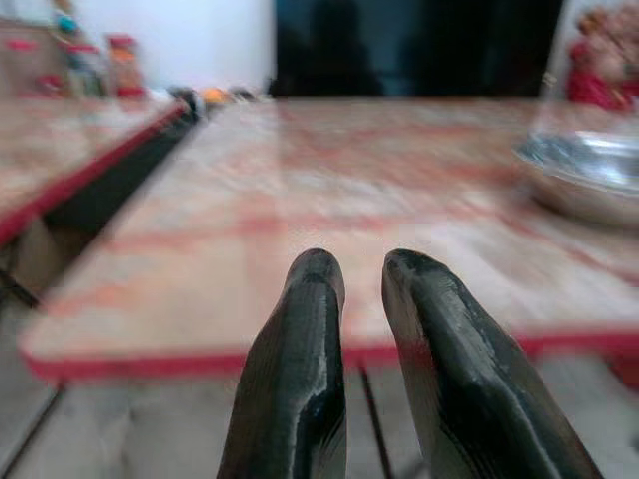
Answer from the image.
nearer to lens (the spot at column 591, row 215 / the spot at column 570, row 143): the spot at column 591, row 215
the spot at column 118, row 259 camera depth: 27.0 cm
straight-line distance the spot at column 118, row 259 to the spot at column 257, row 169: 20.4 cm
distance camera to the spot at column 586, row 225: 31.0 cm
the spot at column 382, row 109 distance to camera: 78.3 cm
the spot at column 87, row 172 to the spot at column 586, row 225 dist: 53.2 cm
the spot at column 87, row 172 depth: 49.3 cm
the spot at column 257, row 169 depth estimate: 44.0 cm
